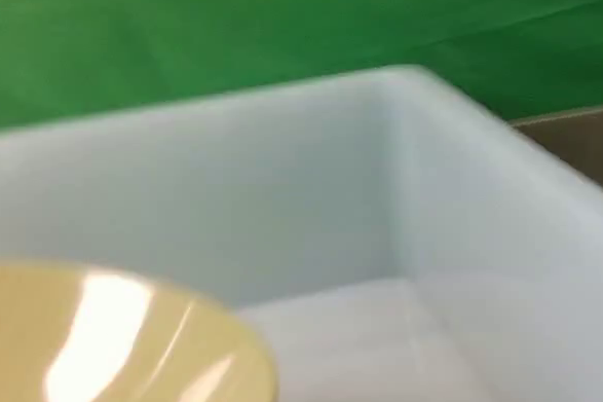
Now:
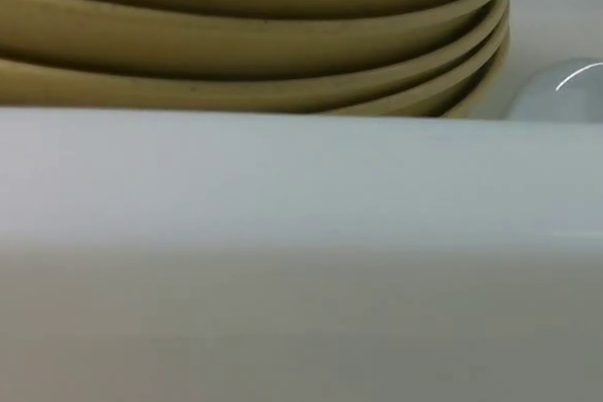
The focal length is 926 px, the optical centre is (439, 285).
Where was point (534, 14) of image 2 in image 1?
[335, 363]
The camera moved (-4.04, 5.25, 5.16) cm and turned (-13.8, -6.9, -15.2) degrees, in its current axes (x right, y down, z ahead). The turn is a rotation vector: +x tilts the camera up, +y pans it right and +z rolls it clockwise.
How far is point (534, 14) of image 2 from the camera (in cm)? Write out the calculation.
Same point in image 1: (335, 363)
Lens distortion: small
Corrected for the turn = (335, 363) rotated by (13.8, 6.9, 15.2) degrees = (458, 126)
Disparity in y = 126 - 14 = 112 px
Pixels from centre = 126 - 285 = -159 px
Depth = (focal length * move down - pixels from centre * move ahead) / disparity = (926 * 5.25 - (-159) * 5.16) / 112 = (4861.5 - (-820.44)) / 112 = 5681.94 / 112 = 50.7 cm
